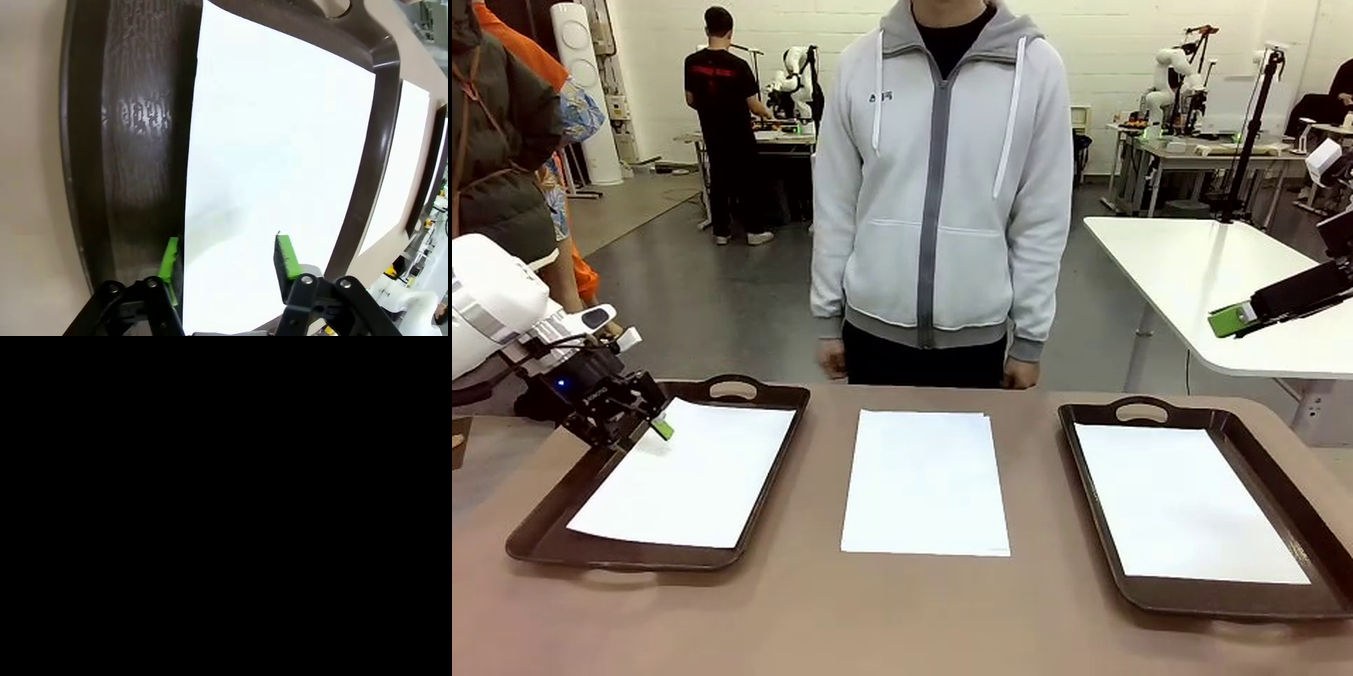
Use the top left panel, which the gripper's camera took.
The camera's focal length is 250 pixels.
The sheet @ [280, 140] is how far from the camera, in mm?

172

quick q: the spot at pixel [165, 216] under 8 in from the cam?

Yes.

